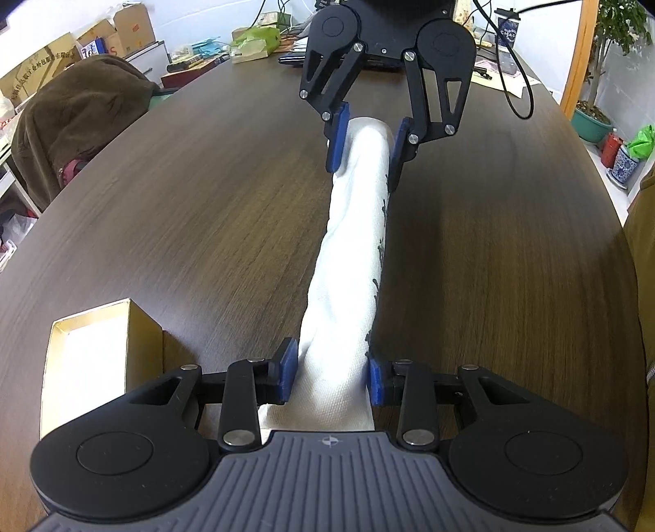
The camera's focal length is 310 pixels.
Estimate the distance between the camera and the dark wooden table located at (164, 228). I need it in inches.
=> Approximately 11.0in.
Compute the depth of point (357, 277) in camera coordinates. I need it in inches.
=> Approximately 6.2in.
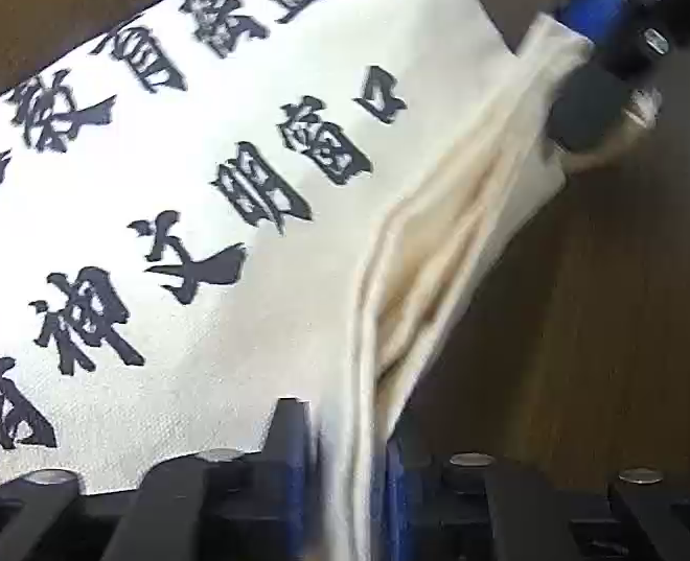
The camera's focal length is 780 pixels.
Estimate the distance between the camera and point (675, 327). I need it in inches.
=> Approximately 10.5in.
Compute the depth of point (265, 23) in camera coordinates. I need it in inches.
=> Approximately 9.3in.
